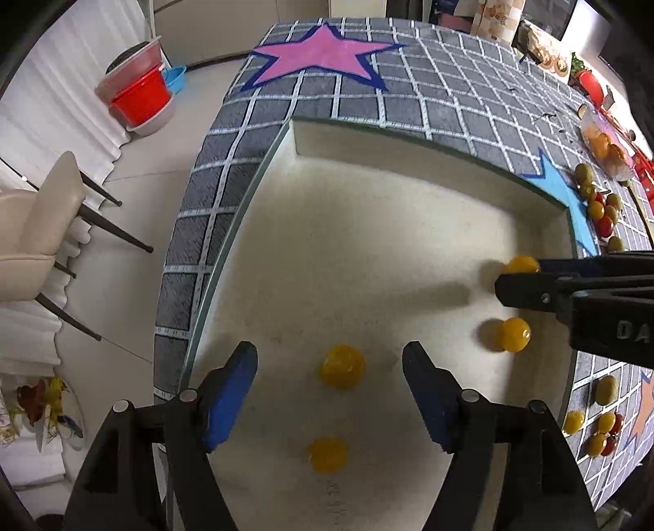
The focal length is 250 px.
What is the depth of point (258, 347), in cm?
13.4
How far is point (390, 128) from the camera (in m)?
0.176
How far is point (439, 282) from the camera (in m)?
0.140
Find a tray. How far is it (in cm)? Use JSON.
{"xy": [366, 238], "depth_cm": 14.9}
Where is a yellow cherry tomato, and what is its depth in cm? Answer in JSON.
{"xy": [514, 334], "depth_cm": 11.4}
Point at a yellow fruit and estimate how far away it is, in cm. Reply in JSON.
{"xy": [343, 364], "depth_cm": 11.2}
